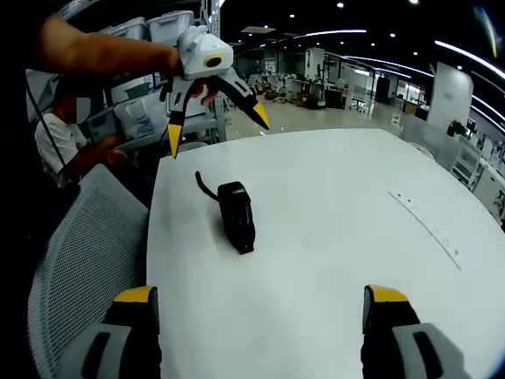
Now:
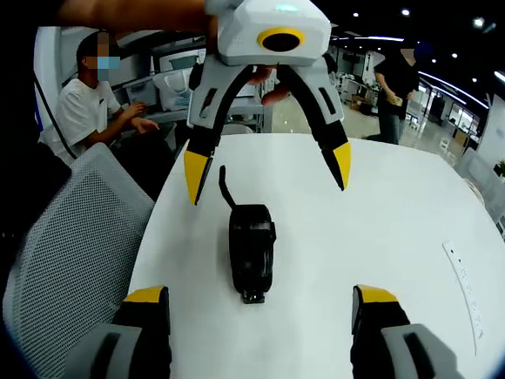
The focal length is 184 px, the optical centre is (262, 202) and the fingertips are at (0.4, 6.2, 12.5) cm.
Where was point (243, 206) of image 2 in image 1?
[225, 185]
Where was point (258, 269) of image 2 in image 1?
[244, 221]
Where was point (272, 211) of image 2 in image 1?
[245, 186]
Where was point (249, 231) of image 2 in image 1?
[232, 195]
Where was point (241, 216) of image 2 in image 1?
[226, 189]
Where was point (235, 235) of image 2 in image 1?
[223, 201]
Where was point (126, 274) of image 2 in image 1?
[139, 265]
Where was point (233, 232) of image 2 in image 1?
[222, 199]
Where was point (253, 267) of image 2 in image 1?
[242, 221]
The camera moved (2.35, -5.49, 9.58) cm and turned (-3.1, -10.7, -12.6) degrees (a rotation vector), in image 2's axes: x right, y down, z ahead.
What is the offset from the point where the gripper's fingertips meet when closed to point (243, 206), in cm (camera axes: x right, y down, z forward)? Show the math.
Match in image 1: (225, 185)
Lens distortion: small
With the camera's turn undone = (225, 185) rotated by (3.1, 10.7, 12.6) degrees = (265, 171)
Shift in y = 171 − 206 = -35 px
Pixels from centre = 171 − 202 = -31 px
Depth = (focal length × move down − pixels from centre × move ahead) / shift = (184 × (-5.49) − (-31) × 9.58) / (-35) = (-1010.16 − (-296.98)) / (-35) = -713.18 / (-35) = 20.4 cm
Right of the camera = (x − centre x) × depth / focal length = (243 − 262) × 20.4 / 184 = -2.1 cm
Down from the camera = (y − centre y) × depth / focal length = (206 − 202) × 20.4 / 184 = 0.4 cm
Offset = (right, down, depth) − fingertips = (-2.1, 0.4, 20.4) − (0.4, 6.2, 12.5) = (-2.5, -5.8, 7.9) cm
Is that point where the fingertips would close? no
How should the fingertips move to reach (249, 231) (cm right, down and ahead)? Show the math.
Match in image 1: (232, 195)
Lens distortion: small
With the camera's turn undone = (232, 195) rotated by (3.1, 10.7, 12.6) degrees = (270, 183)
Shift in y = 183 − 231 = -48 px
Pixels from centre = 183 − 202 = -19 px
Depth = (focal length × move down − pixels from centre × move ahead) / shift = (184 × (-5.49) − (-19) × 9.58) / (-48) = (-1010.16 − (-182.02)) / (-48) = -828.14 / (-48) = 17.3 cm
Right of the camera = (x − centre x) × depth / focal length = (249 − 262) × 17.3 / 184 = -1.2 cm
Down from the camera = (y − centre y) × depth / focal length = (231 − 202) × 17.3 / 184 = 2.7 cm
Offset = (right, down, depth) − fingertips = (-1.2, 2.7, 17.3) − (0.4, 6.2, 12.5) = (-1.6, -3.5, 4.8) cm
Is that point where the fingertips would close? no
